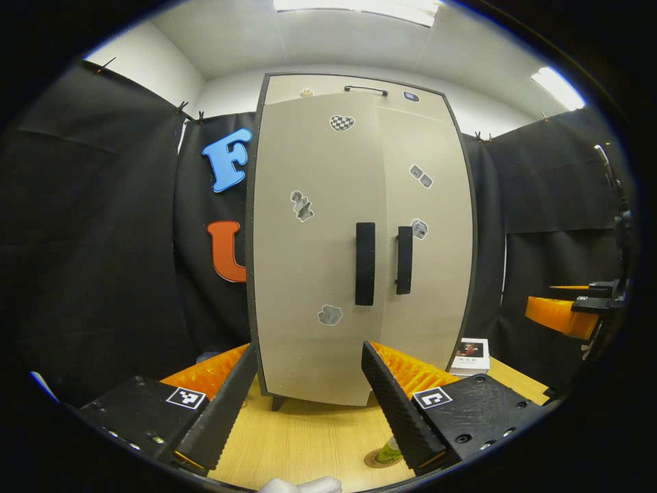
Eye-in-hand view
Report the depth value at the point at (x=194, y=200). Measure in mm.
869 millimeters
quick q: the point at (x=210, y=177) farther from cam than the point at (x=354, y=320)? (yes/no)
Yes
Judging from the image, how far is the point at (x=339, y=153) from the point at (x=354, y=320), in mm?
330 millimeters
